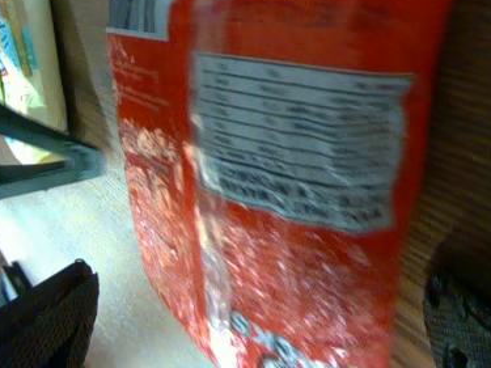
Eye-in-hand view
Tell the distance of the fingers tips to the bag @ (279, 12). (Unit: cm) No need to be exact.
6
